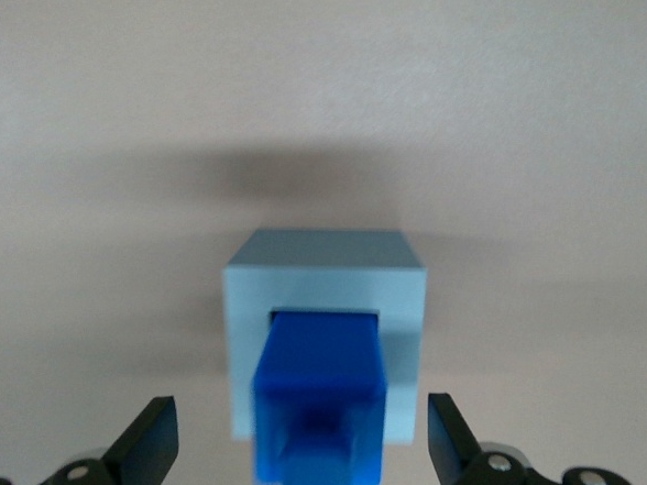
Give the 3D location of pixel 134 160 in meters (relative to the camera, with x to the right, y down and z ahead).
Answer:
(-0.113, -0.050, 0.257)

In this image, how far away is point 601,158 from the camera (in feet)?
0.81

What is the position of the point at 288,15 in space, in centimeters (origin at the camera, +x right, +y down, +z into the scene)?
(-1.9, -12.6, 23.5)

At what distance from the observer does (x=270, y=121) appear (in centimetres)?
24.9

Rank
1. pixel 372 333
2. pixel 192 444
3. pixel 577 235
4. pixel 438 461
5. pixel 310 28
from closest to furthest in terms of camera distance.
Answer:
pixel 438 461 < pixel 372 333 < pixel 310 28 < pixel 577 235 < pixel 192 444

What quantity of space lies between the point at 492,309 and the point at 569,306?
0.05m

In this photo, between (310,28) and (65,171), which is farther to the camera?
(65,171)

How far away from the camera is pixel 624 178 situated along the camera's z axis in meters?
0.25

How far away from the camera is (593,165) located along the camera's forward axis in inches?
9.79

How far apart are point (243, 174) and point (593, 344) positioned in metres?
0.25

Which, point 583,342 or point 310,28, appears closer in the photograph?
point 310,28

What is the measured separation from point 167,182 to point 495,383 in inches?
9.91

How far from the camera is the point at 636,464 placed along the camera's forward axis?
0.30 metres

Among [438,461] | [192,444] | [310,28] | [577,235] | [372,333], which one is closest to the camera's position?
[438,461]

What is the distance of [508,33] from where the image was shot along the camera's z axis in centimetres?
23.3

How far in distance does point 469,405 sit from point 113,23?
0.33 metres

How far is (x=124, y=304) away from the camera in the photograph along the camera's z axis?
27.9cm

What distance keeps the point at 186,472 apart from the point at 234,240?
0.598 ft

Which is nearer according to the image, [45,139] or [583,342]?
[45,139]

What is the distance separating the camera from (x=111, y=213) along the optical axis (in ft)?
0.87

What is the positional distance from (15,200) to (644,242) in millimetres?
393

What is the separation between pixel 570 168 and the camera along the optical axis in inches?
9.83

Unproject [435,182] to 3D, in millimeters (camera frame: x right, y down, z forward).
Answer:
(67, -36, 254)
